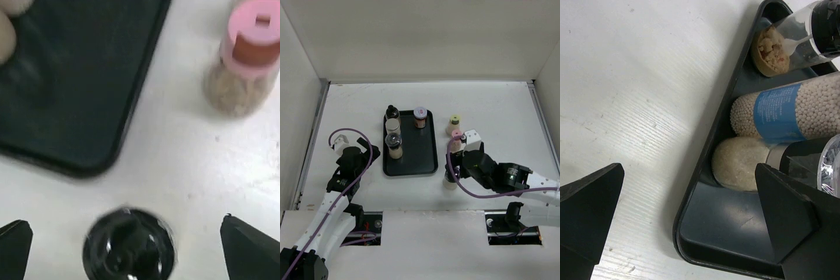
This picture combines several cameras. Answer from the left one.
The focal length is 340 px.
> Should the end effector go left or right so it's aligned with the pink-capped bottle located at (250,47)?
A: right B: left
A
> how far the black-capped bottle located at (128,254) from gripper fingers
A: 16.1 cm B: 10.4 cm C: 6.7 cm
C
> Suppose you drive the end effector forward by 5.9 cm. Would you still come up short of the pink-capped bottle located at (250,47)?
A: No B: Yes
B
